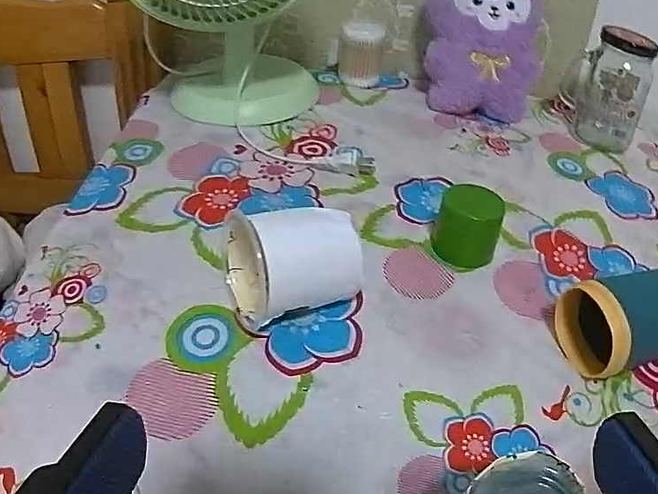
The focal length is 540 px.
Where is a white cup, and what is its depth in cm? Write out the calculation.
Position in the image: (296, 269)
Edges: (291, 208), (296, 313)
Span in the image = sqrt((296 - 291)^2 + (313 - 208)^2) = 105 px
True span: about 6.5 cm
Distance from the camera = focal length * true span / span in the image = 540 * 6.5 / 105 = 33.4 cm
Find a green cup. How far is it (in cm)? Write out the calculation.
Position in the image: (467, 213)
Edges: (454, 268), (480, 185)
Span in the image = sqrt((480 - 454)^2 + (268 - 185)^2) = 87 px
True span: about 6.7 cm
Distance from the camera = focal length * true span / span in the image = 540 * 6.7 / 87 = 41.6 cm
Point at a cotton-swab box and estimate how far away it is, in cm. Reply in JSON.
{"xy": [363, 53], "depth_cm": 62.7}
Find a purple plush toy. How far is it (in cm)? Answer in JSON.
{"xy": [485, 31], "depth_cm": 55.8}
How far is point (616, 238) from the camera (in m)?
0.465
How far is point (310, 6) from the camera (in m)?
0.631
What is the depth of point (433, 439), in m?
0.295
